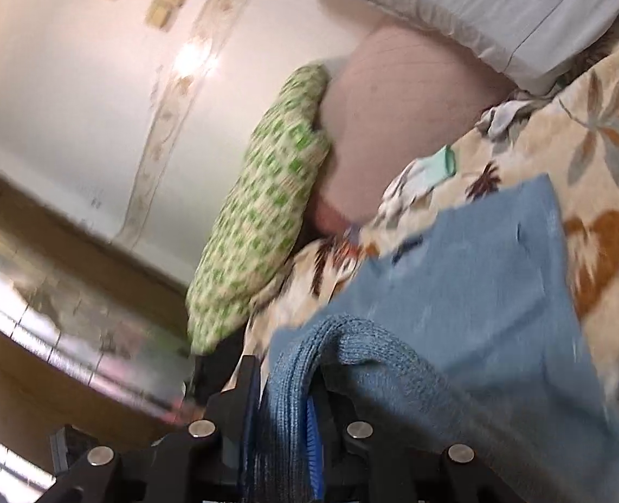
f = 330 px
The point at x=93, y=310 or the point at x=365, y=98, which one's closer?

the point at x=365, y=98

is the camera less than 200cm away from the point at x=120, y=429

yes

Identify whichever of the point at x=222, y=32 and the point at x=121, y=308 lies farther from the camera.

the point at x=121, y=308

